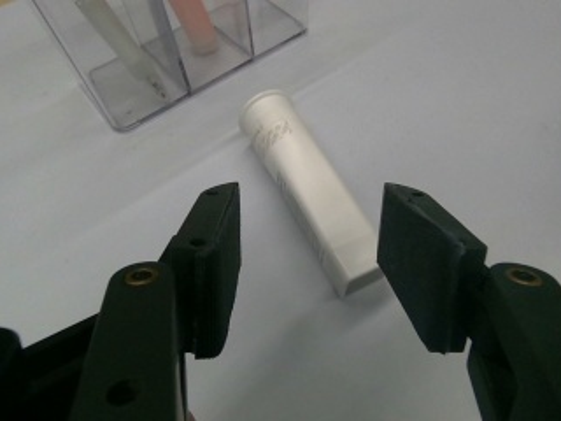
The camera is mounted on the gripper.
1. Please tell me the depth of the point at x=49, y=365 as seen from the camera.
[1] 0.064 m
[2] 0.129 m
[1] 0.064 m
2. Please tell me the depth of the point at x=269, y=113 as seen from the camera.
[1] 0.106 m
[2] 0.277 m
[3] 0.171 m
[3] 0.171 m
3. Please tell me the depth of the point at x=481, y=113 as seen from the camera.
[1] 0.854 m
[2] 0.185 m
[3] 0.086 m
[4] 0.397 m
[2] 0.185 m
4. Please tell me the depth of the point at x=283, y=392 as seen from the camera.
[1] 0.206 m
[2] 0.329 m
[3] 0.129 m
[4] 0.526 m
[3] 0.129 m
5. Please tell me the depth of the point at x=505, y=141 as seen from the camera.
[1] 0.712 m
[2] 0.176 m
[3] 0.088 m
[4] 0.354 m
[2] 0.176 m
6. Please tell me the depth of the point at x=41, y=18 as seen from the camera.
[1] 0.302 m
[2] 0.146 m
[2] 0.146 m
